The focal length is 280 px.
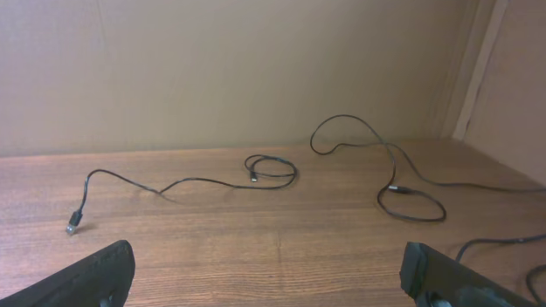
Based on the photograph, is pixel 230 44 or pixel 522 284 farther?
pixel 230 44

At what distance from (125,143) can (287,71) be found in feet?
1.259

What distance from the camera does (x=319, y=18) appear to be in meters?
0.552

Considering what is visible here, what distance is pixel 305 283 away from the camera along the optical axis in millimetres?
309

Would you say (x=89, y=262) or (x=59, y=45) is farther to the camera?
(x=59, y=45)

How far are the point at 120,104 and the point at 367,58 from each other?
523 millimetres

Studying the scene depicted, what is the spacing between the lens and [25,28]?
0.500 metres

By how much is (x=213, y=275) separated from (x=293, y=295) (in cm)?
9.1

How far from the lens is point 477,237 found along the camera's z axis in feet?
1.234

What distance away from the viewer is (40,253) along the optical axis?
1.132ft

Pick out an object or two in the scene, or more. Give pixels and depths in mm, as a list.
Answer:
- plain wall [258, 64]: 575 mm

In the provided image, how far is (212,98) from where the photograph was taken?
595 millimetres

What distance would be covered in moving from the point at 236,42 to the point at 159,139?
0.266 m

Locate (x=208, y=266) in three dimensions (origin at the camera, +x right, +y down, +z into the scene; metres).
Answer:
(-0.075, 0.132, 0.330)

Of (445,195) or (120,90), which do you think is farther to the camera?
(120,90)

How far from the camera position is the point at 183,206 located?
0.436m

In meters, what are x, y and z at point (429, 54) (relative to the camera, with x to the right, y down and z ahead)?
(0.339, -0.215, 0.609)

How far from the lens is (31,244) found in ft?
1.177
